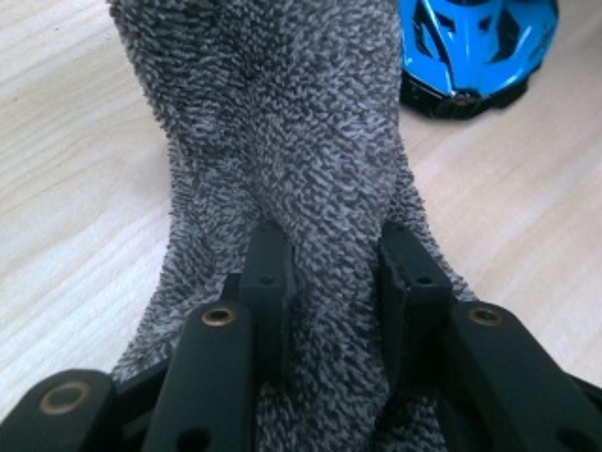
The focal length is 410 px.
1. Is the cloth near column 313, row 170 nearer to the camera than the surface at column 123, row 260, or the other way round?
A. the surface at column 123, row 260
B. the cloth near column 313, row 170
B.
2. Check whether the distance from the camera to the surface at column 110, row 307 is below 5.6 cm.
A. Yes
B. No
B.
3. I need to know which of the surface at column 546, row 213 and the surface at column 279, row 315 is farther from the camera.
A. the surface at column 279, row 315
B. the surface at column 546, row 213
B.
